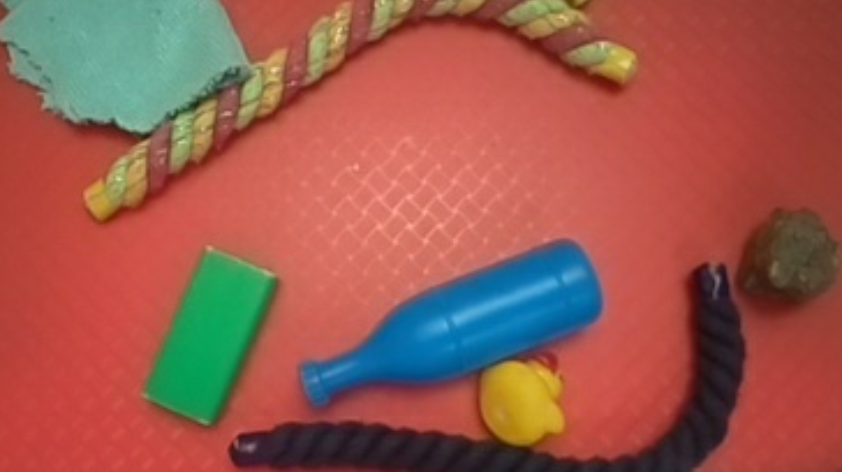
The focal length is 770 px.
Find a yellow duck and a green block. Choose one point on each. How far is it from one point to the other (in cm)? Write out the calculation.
Yellow duck: at (516, 399), depth ~ 28.2 cm
Green block: at (213, 338), depth ~ 28.6 cm
Offset across the image ~ 11.5 cm
Depth offset = 28.6 - 28.2 = 0.4 cm
Straight-line distance = sqrt(offset across the image**2 + depth offset**2) = sqrt(11.5**2 + 0.4**2) = 11.5 cm
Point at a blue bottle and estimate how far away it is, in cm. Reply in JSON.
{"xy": [456, 325], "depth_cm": 27.6}
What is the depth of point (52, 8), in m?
0.300
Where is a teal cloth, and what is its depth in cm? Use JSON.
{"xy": [123, 19], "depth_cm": 29.9}
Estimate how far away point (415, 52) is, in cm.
30.7
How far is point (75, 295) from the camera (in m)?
0.298
